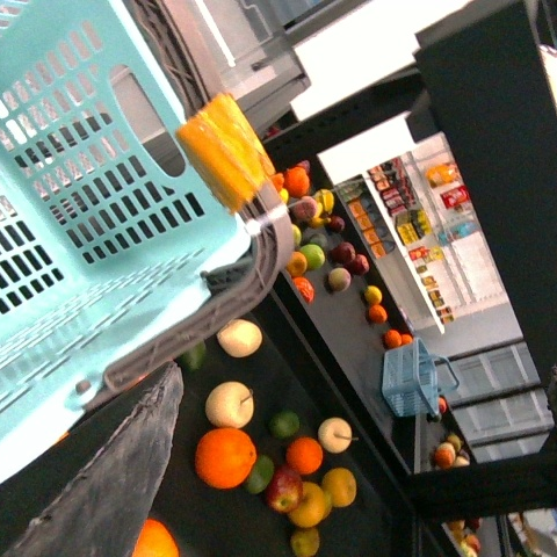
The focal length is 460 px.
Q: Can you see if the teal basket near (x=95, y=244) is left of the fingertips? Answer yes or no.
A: Yes.
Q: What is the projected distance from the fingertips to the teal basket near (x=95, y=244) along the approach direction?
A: About 13.5 in.
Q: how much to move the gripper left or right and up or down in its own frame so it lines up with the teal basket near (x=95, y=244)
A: Left by 9.3 in, down by 5.0 in.
